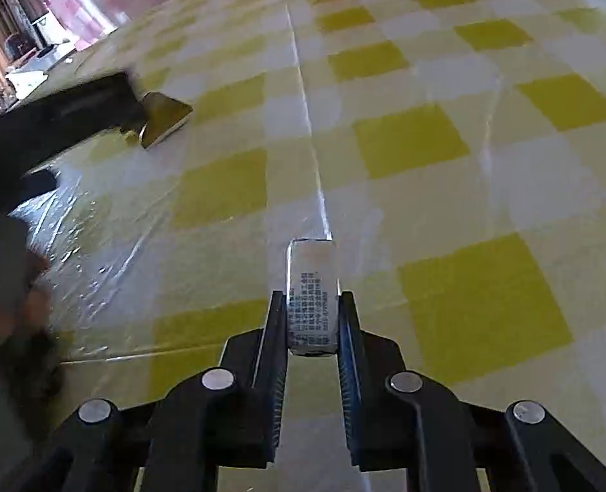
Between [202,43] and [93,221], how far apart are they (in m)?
0.288

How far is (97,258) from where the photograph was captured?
0.219 meters

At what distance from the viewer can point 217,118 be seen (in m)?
0.285

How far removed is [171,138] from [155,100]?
3.9 centimetres

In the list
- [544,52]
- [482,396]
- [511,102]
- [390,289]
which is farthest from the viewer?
[544,52]

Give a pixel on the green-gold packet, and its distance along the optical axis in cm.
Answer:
(164, 115), 28.4 cm

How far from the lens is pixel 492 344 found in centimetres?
12.9

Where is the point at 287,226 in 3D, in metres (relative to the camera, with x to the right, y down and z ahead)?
(-0.008, -0.009, 0.194)

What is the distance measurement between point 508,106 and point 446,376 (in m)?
0.167

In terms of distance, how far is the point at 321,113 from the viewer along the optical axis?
25.0 centimetres

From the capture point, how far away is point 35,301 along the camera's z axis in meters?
0.155

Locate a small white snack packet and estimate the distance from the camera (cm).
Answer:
[312, 293], 11.3 cm

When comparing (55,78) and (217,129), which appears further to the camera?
(55,78)

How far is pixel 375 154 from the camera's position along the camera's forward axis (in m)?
0.210

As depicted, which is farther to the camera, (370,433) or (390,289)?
(390,289)

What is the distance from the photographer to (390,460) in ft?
0.215

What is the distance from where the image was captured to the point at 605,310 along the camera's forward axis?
119 mm

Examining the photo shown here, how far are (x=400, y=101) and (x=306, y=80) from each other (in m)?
0.085

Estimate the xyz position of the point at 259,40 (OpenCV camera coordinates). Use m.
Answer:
(-0.047, -0.214, 0.374)
